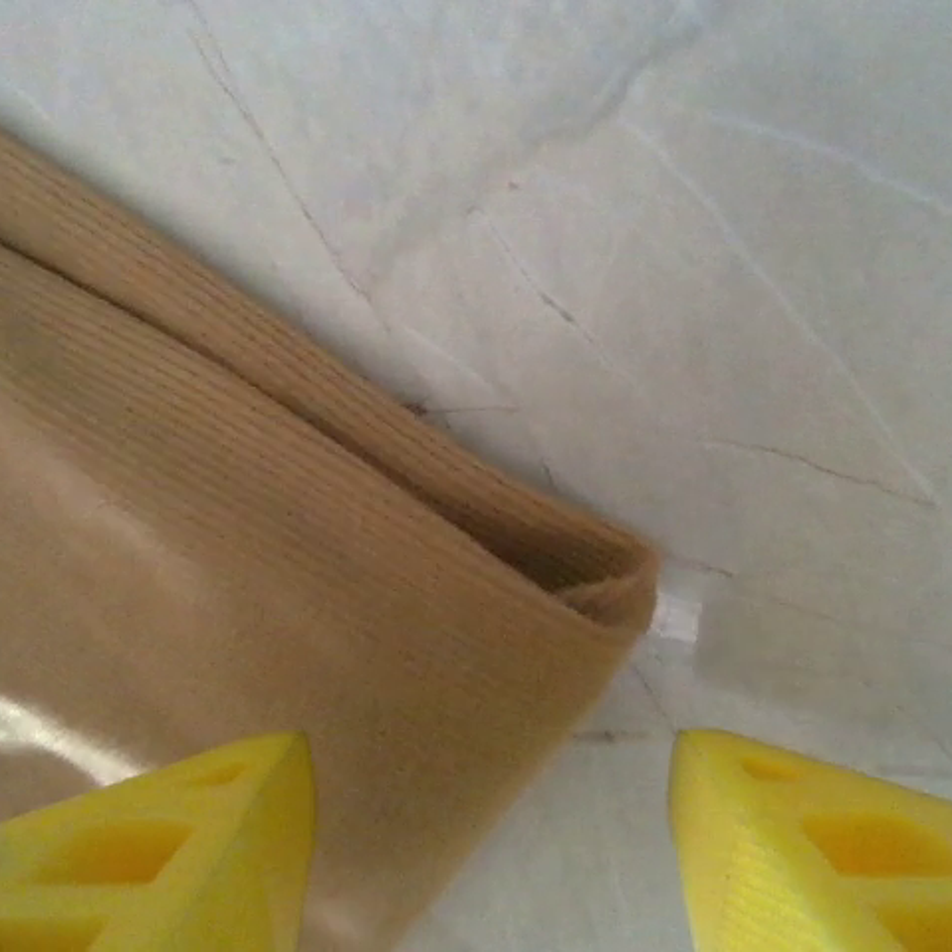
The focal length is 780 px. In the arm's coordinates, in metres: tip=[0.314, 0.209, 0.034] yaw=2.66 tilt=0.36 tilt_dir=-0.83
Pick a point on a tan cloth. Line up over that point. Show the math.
Tan cloth: pixel (153, 536)
Going straight down, the gripper lands at: (516, 717)
Offset right in the image ≈ -0.054 m
Offset up in the image ≈ 0.021 m
Image right, in the arm's axes = (cos(yaw), sin(yaw)) = (cos(2.66), sin(2.66)) = (-0.886, 0.463)
Image up, in the arm's axes = (-sin(yaw), cos(yaw)) = (-0.463, -0.886)
Move = offset right · image right + offset up · image up = -0.054 · (-0.886, 0.463) + 0.021 · (-0.463, -0.886) = (0.038, -0.044) m
New position = tip + move = (0.314, 0.209) + (0.038, -0.044) = (0.352, 0.165) m
Distance to move = √(0.038² + (-0.044)²) = 0.058 m
Lined up to begin with (within 0.02 m)? 0.058 ≥ 0.02, so no
